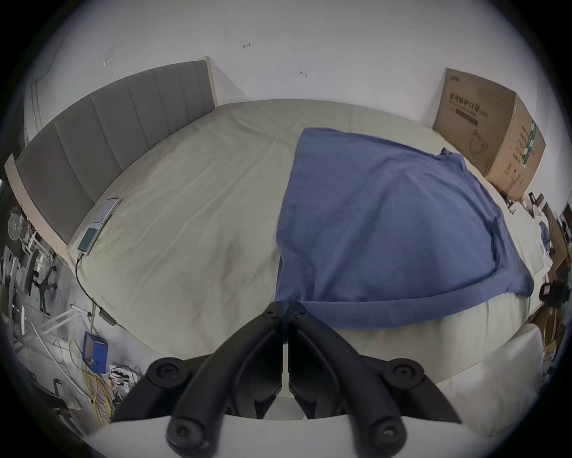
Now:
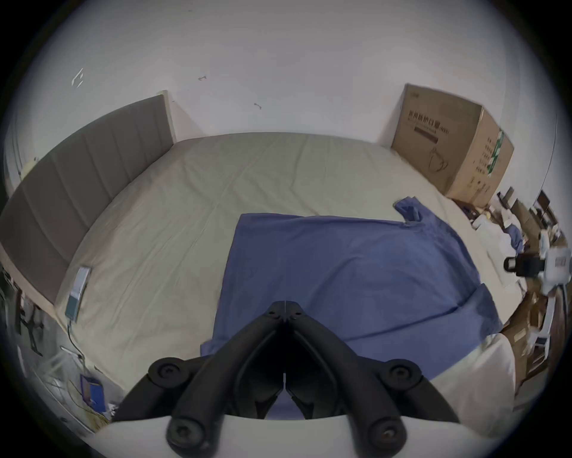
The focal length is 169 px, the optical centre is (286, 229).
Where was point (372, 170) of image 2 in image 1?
[420, 138]
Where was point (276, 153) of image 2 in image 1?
[327, 112]
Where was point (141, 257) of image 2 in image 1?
[187, 179]
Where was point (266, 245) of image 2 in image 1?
[336, 169]
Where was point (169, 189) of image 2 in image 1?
[219, 132]
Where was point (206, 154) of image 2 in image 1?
[255, 110]
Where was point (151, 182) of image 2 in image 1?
[197, 129]
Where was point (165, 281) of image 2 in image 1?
[217, 195]
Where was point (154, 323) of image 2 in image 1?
[195, 238]
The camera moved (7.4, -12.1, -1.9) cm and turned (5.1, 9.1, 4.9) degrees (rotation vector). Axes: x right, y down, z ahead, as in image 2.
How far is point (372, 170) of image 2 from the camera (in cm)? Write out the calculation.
Match in image 1: (420, 138)
Lens distortion: too large to triangulate
Depth by eye ≈ 60.9 cm
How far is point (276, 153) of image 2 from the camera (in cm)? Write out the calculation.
Match in image 1: (327, 112)
Lens distortion: too large to triangulate
Depth by eye ≈ 66.5 cm
